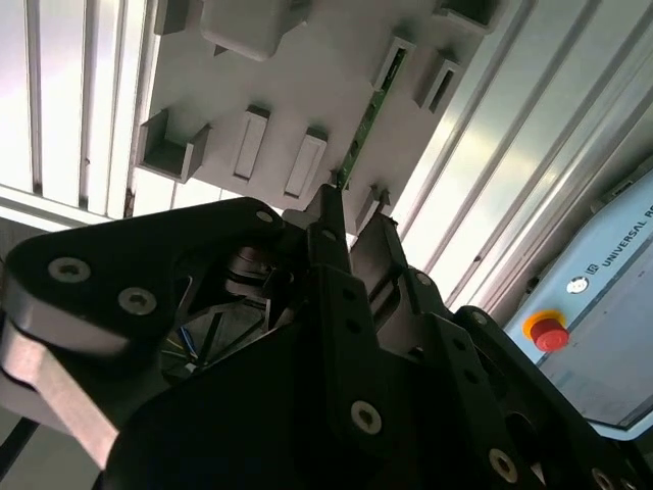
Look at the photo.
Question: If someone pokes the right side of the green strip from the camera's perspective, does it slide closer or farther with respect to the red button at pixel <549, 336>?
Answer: farther

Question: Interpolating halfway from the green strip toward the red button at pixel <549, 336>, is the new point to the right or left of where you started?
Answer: right

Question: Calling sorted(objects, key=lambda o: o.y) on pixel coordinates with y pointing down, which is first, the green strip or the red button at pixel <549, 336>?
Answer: the green strip

